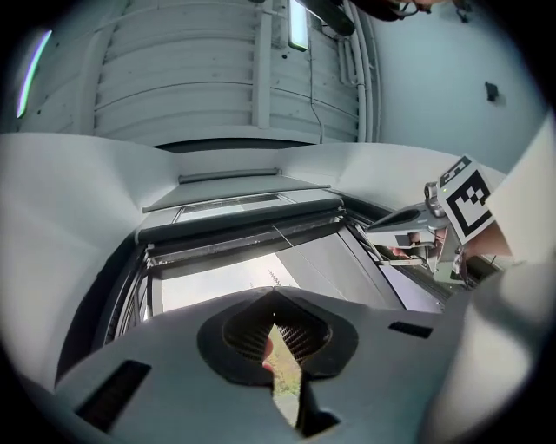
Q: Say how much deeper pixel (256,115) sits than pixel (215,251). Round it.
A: About 0.65 metres
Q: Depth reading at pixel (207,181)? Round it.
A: About 0.78 metres
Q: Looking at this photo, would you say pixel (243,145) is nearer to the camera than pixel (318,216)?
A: No
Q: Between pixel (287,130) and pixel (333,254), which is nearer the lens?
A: Pixel (333,254)
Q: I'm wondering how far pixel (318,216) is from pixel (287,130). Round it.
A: About 1.05 metres
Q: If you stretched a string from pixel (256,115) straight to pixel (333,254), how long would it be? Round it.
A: About 1.23 metres
